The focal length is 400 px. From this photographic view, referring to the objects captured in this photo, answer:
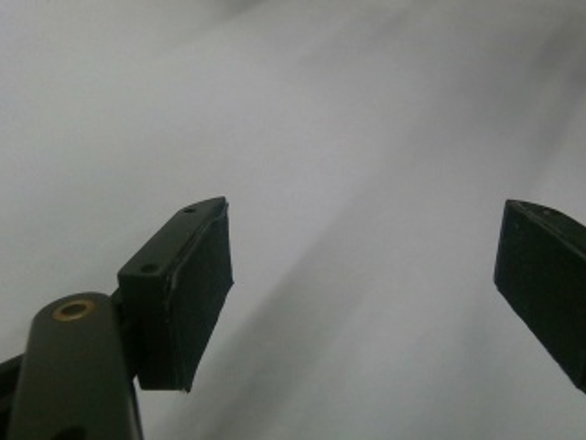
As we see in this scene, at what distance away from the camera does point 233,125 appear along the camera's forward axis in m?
0.183

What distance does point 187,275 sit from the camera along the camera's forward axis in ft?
0.252

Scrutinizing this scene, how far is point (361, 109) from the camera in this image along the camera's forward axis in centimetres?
19.7

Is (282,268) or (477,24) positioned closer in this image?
(282,268)

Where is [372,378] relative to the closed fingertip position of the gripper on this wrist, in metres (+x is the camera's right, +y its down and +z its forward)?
(0.008, 0.048, 0.023)

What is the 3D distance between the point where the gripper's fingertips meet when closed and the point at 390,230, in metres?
0.057

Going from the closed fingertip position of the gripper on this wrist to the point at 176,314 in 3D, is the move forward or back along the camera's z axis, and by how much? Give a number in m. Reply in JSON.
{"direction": "back", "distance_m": 0.039}

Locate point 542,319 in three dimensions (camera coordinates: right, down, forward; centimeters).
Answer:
(5.4, 2.1, 8.1)

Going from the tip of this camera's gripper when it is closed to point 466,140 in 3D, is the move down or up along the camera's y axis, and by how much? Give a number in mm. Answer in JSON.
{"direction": "up", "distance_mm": 47}

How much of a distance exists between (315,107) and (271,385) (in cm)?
12.8

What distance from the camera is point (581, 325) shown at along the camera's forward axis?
0.069 meters

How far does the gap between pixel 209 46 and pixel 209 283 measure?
159 millimetres

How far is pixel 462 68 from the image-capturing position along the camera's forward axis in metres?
0.223

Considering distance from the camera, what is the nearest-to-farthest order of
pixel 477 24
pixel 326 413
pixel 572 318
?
pixel 572 318 < pixel 326 413 < pixel 477 24

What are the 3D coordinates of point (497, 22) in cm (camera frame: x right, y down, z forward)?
(13.5, -13.1, 25.1)

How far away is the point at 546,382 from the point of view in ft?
0.454

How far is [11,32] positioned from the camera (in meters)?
0.197

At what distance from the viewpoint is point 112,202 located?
0.517 ft

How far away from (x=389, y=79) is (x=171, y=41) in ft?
0.378

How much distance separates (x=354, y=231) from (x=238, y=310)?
56 mm

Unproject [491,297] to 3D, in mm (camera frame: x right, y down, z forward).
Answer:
(80, 31, 153)

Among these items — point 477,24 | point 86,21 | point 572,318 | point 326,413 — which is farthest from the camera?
point 477,24

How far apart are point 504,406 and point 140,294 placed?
130mm

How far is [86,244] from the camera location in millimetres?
148

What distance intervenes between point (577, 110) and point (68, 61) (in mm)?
271

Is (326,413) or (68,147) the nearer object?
(326,413)
